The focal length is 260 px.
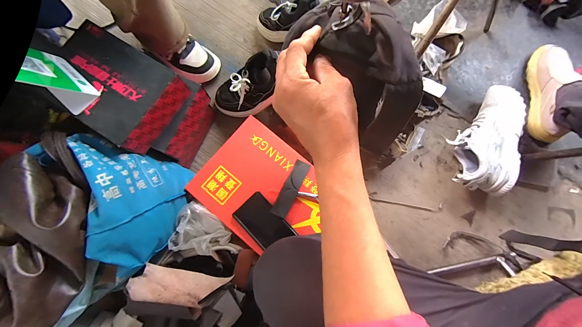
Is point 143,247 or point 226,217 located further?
point 226,217

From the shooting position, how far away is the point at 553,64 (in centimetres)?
66.3

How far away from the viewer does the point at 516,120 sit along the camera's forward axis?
23.98 inches

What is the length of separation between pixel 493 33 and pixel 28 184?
1.132 meters

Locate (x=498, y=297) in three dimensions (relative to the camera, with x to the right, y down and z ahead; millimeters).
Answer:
(264, 171, 333)

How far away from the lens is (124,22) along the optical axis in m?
0.527

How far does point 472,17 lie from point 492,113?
344 millimetres

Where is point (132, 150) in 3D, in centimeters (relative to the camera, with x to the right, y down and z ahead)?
(-30.1, -2.5, 49.7)

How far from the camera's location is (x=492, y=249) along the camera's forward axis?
2.112 ft

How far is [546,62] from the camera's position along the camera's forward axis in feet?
2.214

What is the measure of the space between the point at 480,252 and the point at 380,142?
52.9 cm

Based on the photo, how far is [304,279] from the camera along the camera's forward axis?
0.313 meters

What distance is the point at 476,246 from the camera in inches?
25.64

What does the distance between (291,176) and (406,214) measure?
333mm

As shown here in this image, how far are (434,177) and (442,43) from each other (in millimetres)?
351

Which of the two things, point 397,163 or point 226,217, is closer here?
point 226,217

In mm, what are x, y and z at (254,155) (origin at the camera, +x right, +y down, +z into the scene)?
(-82, -18, 580)

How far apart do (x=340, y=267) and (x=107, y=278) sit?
1.435 feet

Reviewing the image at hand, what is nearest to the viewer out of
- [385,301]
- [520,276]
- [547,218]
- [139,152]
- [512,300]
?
[385,301]

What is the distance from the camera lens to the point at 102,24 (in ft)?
2.459

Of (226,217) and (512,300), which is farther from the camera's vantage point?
(226,217)

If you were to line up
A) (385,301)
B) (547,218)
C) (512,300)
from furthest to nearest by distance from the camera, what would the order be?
(547,218) → (512,300) → (385,301)

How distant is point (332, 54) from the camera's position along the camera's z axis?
0.930 ft
